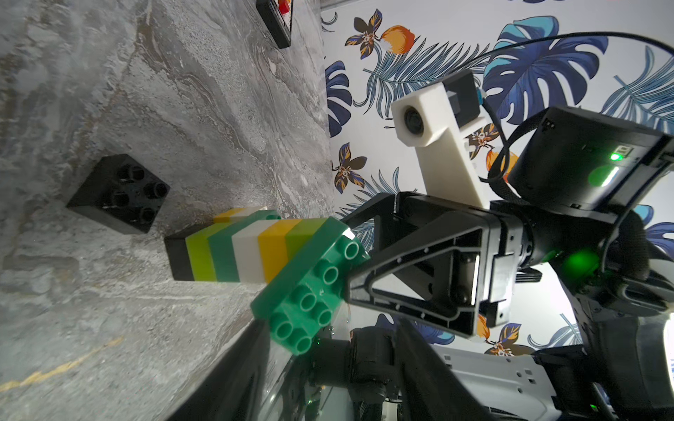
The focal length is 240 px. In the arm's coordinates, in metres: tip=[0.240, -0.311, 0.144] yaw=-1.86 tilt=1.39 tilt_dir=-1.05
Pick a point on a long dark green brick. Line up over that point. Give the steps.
Long dark green brick: at (310, 288)
Going straight down, the gripper lands at: (94, 320)
Error right in the image ≈ 0.015 m
Error up in the image ≈ 0.016 m
Image right, in the arm's axes = (cos(yaw), sin(yaw)) = (cos(-1.86), sin(-1.86)) = (-0.285, -0.958)
Image up, in the arm's axes = (-sin(yaw), cos(yaw)) = (0.958, -0.285)
Move = error right · image right + error up · image up = 0.015 · (-0.285, -0.958) + 0.016 · (0.958, -0.285) = (0.011, -0.019) m
New position = tip + move = (0.240, -0.311) + (0.011, -0.019) = (0.251, -0.330) m
Distance to move = √(0.011² + (-0.019)²) = 0.022 m
Lined up before the move (within 0.02 m)? 0.022 ≥ 0.02, so no
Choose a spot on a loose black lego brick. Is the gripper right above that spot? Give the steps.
Loose black lego brick: at (119, 193)
Going straight down, the gripper lands at: (94, 320)
Error right in the image ≈ -0.018 m, after correcting for the viewing angle (in raw pixels, the point is right of the landing spot)
Error up in the image ≈ 0.060 m
Image right, in the arm's axes = (cos(yaw), sin(yaw)) = (cos(-1.86), sin(-1.86)) = (-0.285, -0.958)
Image up, in the arm's axes = (-sin(yaw), cos(yaw)) = (0.958, -0.285)
Move = error right · image right + error up · image up = -0.018 · (-0.285, -0.958) + 0.060 · (0.958, -0.285) = (0.063, 0.000) m
New position = tip + move = (0.240, -0.311) + (0.063, 0.000) = (0.303, -0.311) m
Distance to move = √(0.063² + 0.000²) = 0.063 m
Lined up (within 0.02 m)? 0.063 ≥ 0.02, so no
